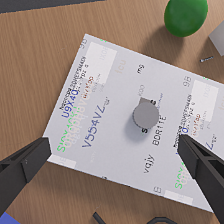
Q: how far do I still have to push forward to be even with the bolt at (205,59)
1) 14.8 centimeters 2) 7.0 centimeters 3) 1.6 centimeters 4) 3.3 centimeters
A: 1
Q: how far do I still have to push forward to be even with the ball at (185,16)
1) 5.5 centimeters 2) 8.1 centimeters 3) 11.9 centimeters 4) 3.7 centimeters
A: 3
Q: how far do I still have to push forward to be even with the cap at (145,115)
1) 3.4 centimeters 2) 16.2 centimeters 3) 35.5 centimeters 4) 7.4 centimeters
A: 4
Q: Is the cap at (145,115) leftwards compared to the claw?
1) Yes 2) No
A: 2
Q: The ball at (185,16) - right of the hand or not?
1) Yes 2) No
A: 1
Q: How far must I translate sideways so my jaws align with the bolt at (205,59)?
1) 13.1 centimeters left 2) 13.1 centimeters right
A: 2
